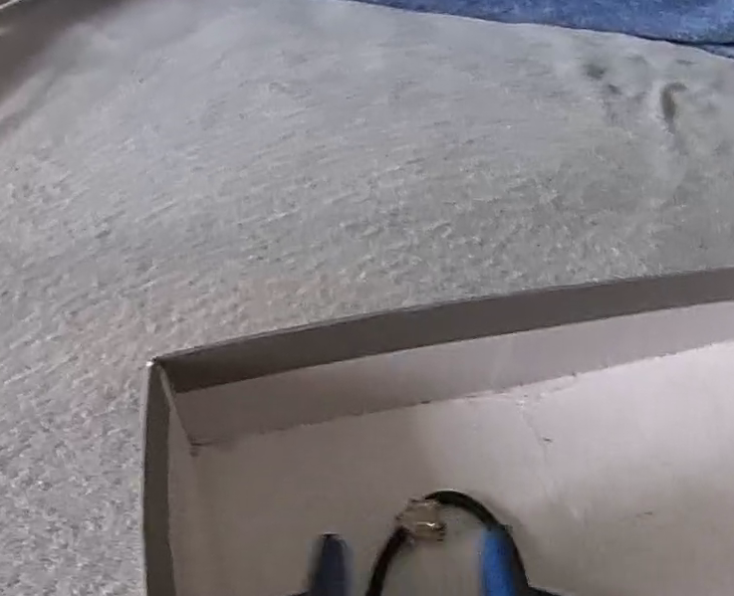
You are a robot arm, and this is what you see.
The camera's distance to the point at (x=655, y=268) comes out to 25.7 cm.
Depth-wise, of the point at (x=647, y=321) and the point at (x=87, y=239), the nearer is the point at (x=647, y=321).
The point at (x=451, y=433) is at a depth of 17.5 cm.
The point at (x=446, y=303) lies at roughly 16.6 cm from the camera.
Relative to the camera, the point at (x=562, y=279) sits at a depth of 24.4 cm.
